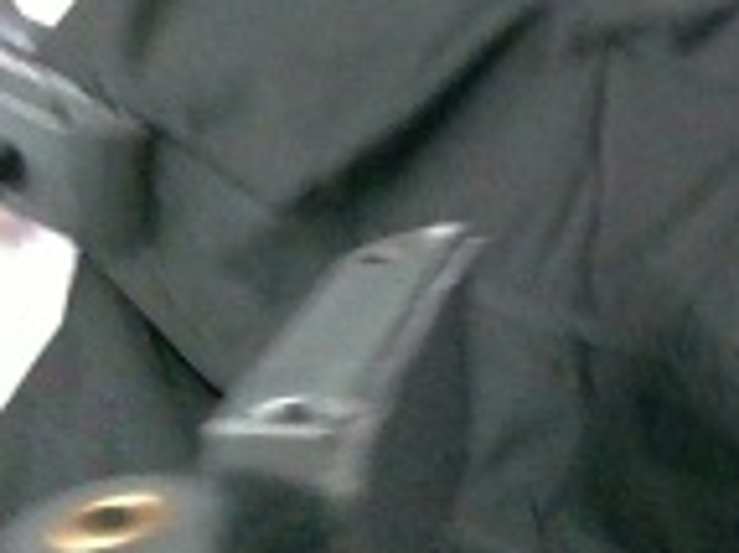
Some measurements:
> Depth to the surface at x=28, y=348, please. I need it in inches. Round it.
10 inches or so.
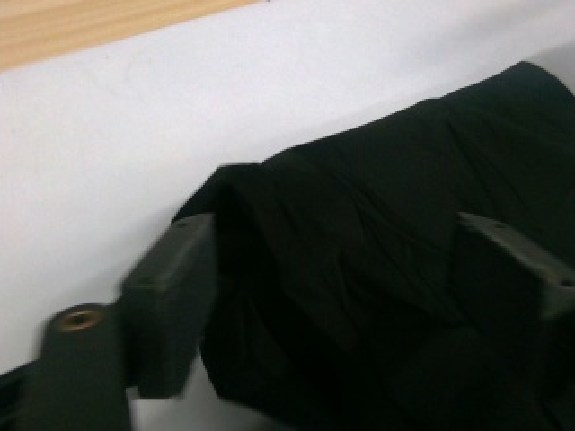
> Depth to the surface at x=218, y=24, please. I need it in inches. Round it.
9 inches or so.
